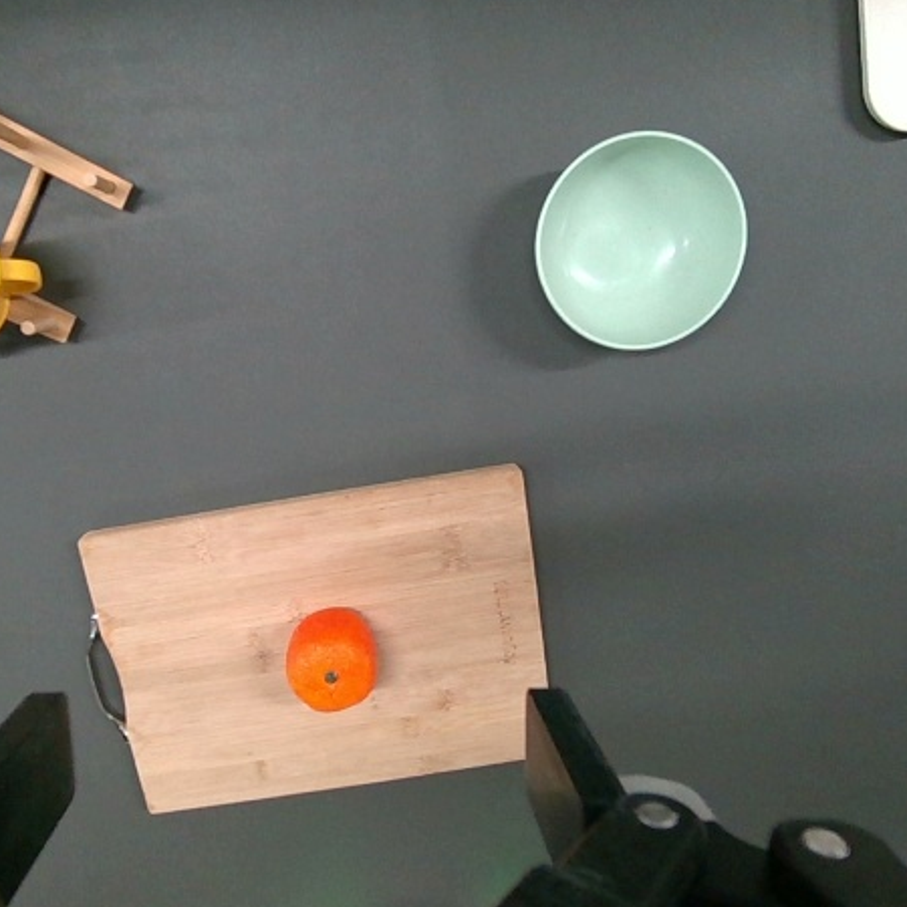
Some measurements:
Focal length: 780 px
In the pointing direction, the distance still to close between the jaws and the orange seen at (333, 668) is 36.3 centimetres.
